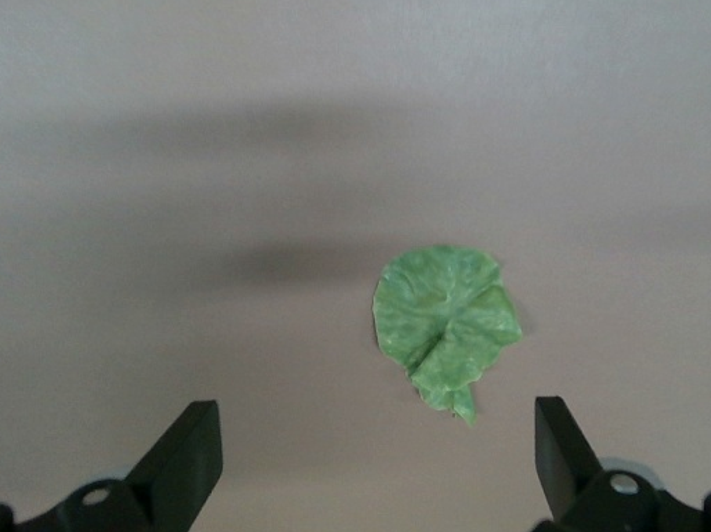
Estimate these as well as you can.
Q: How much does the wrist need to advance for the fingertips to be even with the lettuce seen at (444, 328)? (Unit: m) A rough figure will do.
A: 0.23 meters
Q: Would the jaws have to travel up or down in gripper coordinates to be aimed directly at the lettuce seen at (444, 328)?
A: Down
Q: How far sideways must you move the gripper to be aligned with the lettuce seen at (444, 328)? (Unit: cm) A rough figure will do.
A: Right by 4 centimeters
